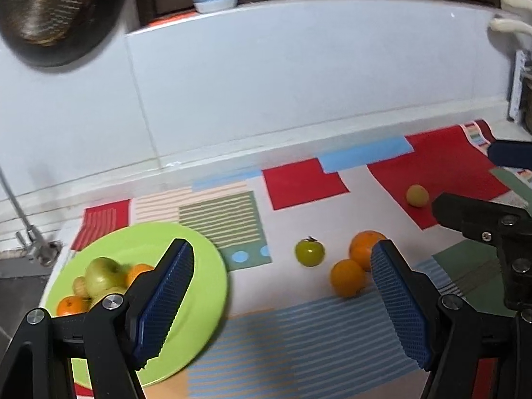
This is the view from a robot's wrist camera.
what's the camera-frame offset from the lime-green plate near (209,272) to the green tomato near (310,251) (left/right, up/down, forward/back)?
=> Right by 10.1 cm, up by 2.2 cm and forward by 0.5 cm.
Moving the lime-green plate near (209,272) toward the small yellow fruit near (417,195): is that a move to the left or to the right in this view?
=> Right.
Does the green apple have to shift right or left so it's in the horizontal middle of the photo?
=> Right.
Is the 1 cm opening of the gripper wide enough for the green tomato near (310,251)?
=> No.
